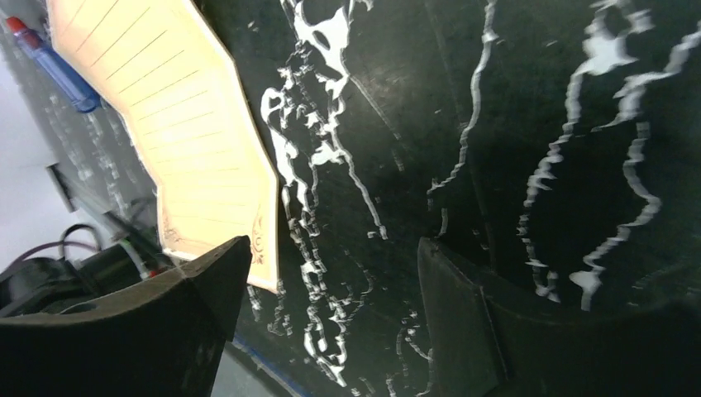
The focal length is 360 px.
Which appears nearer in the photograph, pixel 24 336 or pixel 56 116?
pixel 24 336

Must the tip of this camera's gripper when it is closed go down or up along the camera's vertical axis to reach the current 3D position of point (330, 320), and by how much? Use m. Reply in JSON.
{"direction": "down", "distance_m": 0.060}

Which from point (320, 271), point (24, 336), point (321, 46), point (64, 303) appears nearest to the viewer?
point (24, 336)

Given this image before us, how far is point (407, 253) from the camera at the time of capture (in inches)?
6.40

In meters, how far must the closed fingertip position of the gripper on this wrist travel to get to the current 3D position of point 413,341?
0.080

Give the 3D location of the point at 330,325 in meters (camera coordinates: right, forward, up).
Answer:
(-0.014, 0.239, -0.082)

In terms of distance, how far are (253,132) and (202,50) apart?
5.1 cm

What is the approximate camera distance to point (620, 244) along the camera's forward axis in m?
0.105

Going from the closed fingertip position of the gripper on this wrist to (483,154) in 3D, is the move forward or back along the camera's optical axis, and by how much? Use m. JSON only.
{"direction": "back", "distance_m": 0.030}

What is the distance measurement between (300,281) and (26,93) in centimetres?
54.6

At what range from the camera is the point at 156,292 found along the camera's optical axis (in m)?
0.086

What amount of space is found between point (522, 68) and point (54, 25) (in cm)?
33.4

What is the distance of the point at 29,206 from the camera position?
616mm

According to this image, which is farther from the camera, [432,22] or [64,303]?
[64,303]

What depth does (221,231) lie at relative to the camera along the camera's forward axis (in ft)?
0.870

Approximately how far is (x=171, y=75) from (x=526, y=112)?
0.689 ft

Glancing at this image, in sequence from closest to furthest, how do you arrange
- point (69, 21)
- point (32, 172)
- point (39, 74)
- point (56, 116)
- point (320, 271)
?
point (320, 271), point (69, 21), point (39, 74), point (56, 116), point (32, 172)

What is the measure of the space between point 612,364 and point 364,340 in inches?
7.42

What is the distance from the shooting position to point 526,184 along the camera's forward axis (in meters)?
0.115

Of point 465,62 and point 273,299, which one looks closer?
point 465,62

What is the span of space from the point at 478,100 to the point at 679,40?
47 mm

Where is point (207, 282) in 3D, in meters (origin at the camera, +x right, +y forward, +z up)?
(-0.041, 0.101, -0.023)

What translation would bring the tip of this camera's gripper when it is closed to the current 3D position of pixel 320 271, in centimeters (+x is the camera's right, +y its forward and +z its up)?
(-1.1, 6.7, -2.4)

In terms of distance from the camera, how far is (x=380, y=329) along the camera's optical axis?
20.3 centimetres

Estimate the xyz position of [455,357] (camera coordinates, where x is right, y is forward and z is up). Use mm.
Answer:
(28, 96, -42)

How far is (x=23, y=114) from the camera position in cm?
55.5

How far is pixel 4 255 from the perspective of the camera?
0.611m
